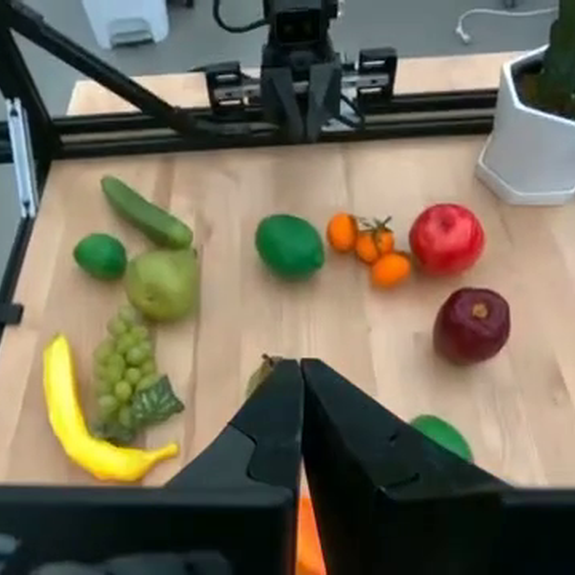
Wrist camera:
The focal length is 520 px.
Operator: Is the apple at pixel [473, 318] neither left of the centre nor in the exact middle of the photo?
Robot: Yes
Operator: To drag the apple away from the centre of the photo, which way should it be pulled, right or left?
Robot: Right
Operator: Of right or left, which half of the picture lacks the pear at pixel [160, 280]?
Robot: Right
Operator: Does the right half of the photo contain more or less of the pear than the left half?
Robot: Less
